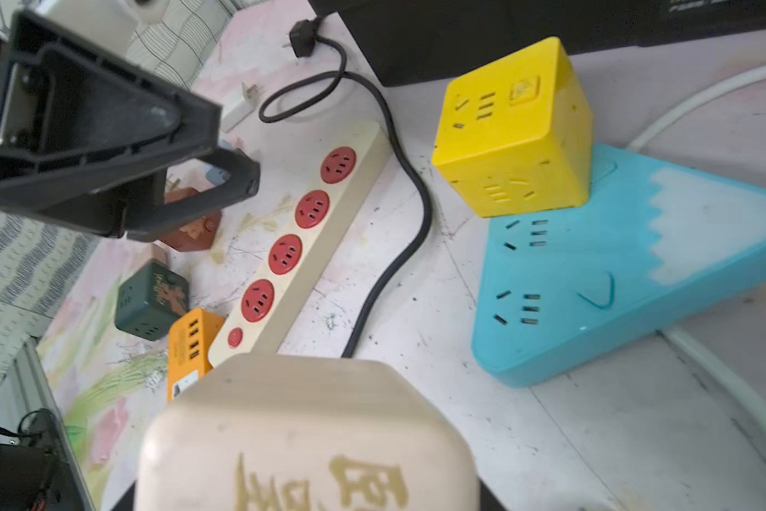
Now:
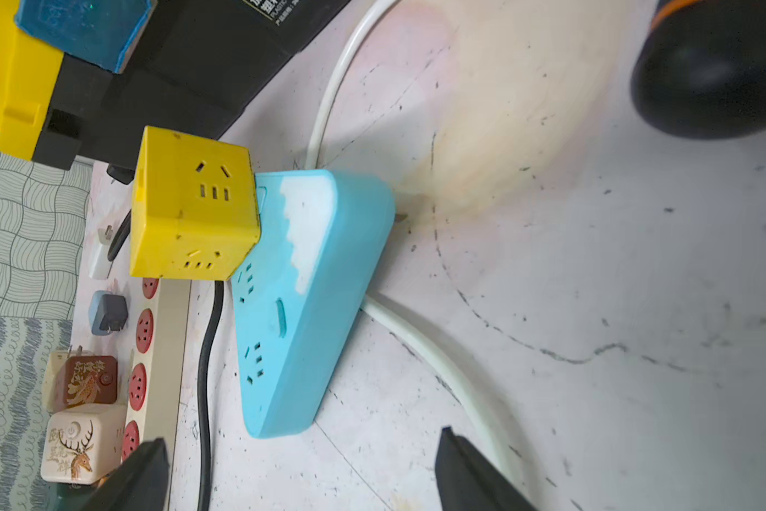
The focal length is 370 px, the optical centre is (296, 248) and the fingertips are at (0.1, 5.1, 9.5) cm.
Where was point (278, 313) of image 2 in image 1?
[607, 285]
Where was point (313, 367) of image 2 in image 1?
[588, 347]
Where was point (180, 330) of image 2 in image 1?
[343, 228]
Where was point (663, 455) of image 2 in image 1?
out of view
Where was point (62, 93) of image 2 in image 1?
out of view
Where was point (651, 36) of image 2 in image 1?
out of view
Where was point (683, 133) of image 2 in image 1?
out of view
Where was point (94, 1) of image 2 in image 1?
out of view
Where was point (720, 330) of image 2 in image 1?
out of view
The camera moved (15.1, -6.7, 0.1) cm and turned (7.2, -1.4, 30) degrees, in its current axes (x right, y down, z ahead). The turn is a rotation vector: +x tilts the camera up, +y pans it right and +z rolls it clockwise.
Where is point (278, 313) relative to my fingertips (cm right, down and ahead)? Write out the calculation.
Match in image 1: (607, 285)
Lens distortion: small
Without the rotation = (607, 285) rotated by (-7.2, 1.4, -30) degrees = (608, 165)
Shift in x = 608 - 278 = 330 px
Pixels from centre = 608 - 296 = 312 px
Depth = (focal length * move right - pixels from centre * move ahead) / shift = (370 * 15.1 - 312 * 0.1) / 330 = (5587 - 31.2) / 330 = 5555.8 / 330 = 16.8 cm
Right of the camera ≈ -0.8 cm
Down from the camera ≈ 2.8 cm
From the fingertips = (right, down, depth) - fingertips = (-0.8, 2.8, 16.8) - (0.1, 5.1, 9.5) = (-0.9, -2.3, 7.3) cm
Between the fingers? no
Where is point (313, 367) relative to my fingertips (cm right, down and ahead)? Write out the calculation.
Match in image 1: (588, 347)
Lens distortion: small
Without the rotation = (588, 347) rotated by (-7.2, 1.4, -30) degrees = (630, 228)
Shift in x = 630 - 313 = 317 px
Pixels from centre = 630 - 296 = 334 px
Depth = (focal length * move right - pixels from centre * move ahead) / shift = (370 * 15.1 - 334 * 0.1) / 317 = (5587 - 33.4) / 317 = 5553.6 / 317 = 17.5 cm
Right of the camera ≈ 0.8 cm
Down from the camera ≈ 5.2 cm
From the fingertips = (right, down, depth) - fingertips = (0.8, 5.2, 17.5) - (0.1, 5.1, 9.5) = (0.7, 0.1, 8.0) cm
Between the fingers? no
